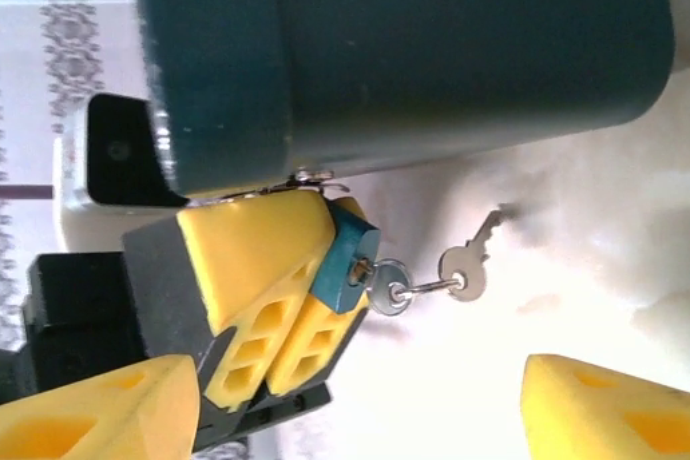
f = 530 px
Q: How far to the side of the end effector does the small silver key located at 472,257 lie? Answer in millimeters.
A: 28 millimeters right
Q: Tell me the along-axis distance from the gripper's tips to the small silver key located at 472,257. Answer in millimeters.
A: 38 millimeters
